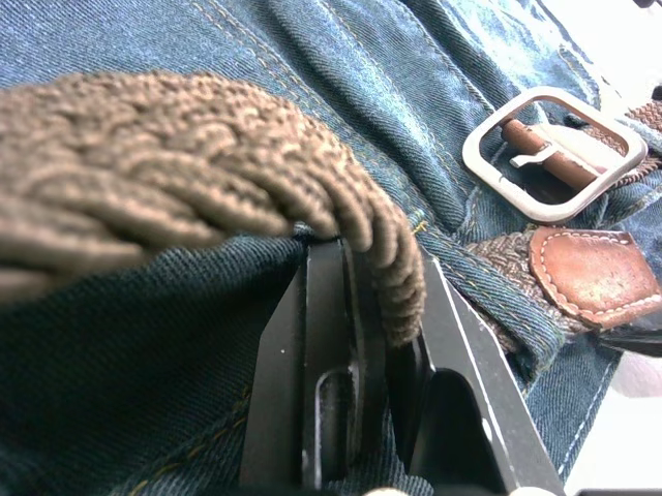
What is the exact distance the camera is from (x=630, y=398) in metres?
0.13

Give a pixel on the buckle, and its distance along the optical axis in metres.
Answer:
(547, 156), 0.120 metres

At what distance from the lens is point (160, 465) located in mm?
72

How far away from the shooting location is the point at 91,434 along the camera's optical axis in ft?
0.22

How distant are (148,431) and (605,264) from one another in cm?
12.3

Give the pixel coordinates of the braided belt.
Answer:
(187,176)

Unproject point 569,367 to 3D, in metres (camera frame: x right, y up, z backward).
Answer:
(0.070, -0.035, -0.117)

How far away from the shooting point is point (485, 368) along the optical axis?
0.06 metres

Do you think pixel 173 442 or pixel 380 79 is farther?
pixel 380 79

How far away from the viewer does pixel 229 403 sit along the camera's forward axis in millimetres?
80

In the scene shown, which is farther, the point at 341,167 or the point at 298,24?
the point at 298,24

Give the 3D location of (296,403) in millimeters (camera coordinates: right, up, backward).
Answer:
(-4, -22, -56)

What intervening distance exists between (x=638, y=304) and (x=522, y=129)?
0.202 ft

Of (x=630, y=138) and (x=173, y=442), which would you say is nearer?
(x=173, y=442)

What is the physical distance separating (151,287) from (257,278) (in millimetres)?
20

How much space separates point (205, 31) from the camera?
11.1 cm

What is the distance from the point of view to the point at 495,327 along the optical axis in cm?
8.8

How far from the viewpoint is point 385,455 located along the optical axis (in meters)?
0.07

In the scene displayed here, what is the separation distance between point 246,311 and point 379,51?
0.336 feet
